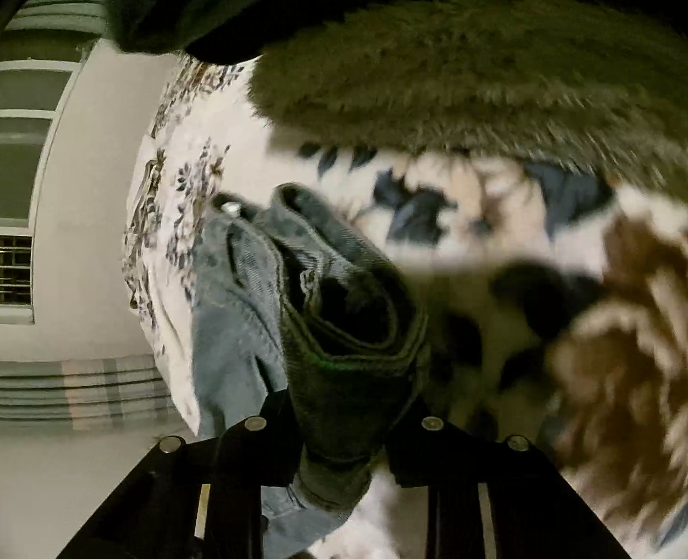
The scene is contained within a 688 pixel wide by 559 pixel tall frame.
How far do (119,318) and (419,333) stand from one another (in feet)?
4.935

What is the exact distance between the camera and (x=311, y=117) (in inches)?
6.01

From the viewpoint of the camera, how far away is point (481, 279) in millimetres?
120

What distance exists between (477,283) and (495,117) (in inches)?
2.95

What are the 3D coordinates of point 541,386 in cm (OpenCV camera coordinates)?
(8.6, 4.5, 9.6)

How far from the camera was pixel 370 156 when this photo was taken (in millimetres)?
165

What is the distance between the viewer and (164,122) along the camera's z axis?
24.21 inches

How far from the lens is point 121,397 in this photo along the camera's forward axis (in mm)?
1055

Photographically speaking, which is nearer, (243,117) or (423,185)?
(423,185)

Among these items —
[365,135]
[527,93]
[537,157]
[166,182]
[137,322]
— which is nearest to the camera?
[527,93]

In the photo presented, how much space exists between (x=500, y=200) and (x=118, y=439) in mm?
1743

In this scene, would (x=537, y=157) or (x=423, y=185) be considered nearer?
(x=537, y=157)

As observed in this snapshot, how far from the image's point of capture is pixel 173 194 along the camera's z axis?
0.431m

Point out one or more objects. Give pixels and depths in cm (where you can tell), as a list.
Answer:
- floral blanket (602,305)
- jeans (345,342)
- window (5,258)
- button (230,207)
- olive fuzzy throw (462,81): 8.7 cm

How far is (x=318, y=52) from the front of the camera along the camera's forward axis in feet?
0.340

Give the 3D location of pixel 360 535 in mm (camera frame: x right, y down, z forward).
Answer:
(12, 176, 139)

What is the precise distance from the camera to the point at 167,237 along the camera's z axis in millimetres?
427

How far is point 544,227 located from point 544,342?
4.9 cm
